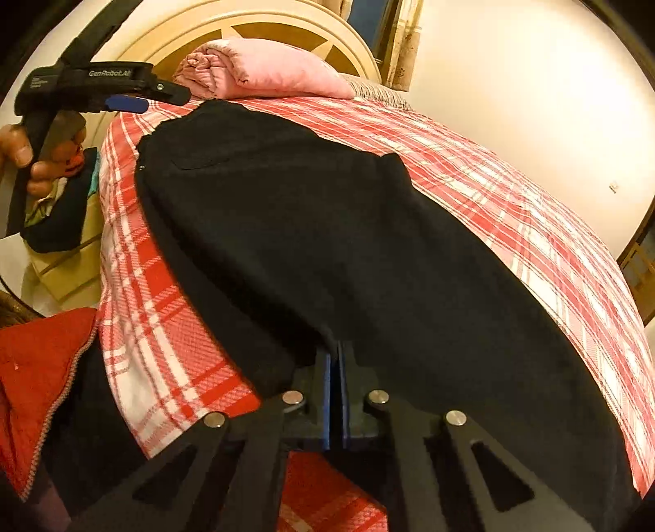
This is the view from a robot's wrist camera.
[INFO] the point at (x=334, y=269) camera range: 15.8 cm.
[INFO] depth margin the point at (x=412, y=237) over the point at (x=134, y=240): 5.0 cm.
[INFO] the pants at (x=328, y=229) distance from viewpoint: 18.1 cm.
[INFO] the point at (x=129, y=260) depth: 13.2 cm.
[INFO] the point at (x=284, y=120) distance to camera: 29.0 cm.
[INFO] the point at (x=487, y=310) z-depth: 15.4 cm.
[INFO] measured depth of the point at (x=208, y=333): 12.2 cm.
